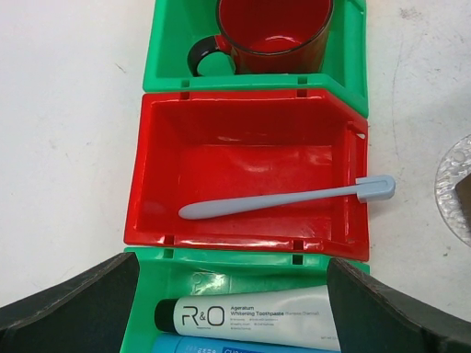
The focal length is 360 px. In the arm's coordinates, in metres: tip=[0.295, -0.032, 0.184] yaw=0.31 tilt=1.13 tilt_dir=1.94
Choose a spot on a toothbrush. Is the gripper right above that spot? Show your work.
Toothbrush: at (374, 187)
Where the gripper would land: (264, 288)
Error right in the image ≈ 0.086 m
Error up in the image ≈ 0.071 m
Image right, in the arm's axes = (cos(yaw), sin(yaw)) = (cos(0.31), sin(0.31)) = (0.952, 0.305)
Image up, in the arm's axes = (-sin(yaw), cos(yaw)) = (-0.305, 0.952)
Move = error right × image right + error up × image up = 0.086 × (0.952, 0.305) + 0.071 × (-0.305, 0.952) = (0.060, 0.094) m
Target = tip + move = (0.295, -0.032) + (0.060, 0.094) = (0.355, 0.062) m
Distance to move = √(0.060² + 0.094²) = 0.112 m
Lined up (within 0.02 m)? 0.112 ≥ 0.02, so no
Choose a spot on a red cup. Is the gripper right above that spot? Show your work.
Red cup: at (269, 35)
Where the gripper would land: (264, 288)
Error right in the image ≈ 0.009 m
Error up in the image ≈ 0.237 m
Image right, in the arm's axes = (cos(yaw), sin(yaw)) = (cos(0.31), sin(0.31)) = (0.952, 0.305)
Image up, in the arm's axes = (-sin(yaw), cos(yaw)) = (-0.305, 0.952)
Move = error right × image right + error up × image up = 0.009 × (0.952, 0.305) + 0.237 × (-0.305, 0.952) = (-0.064, 0.228) m
Target = tip + move = (0.295, -0.032) + (-0.064, 0.228) = (0.231, 0.196) m
Distance to move = √((-0.064)² + 0.228²) = 0.237 m
Lined up (within 0.02 m)? 0.237 ≥ 0.02, so no
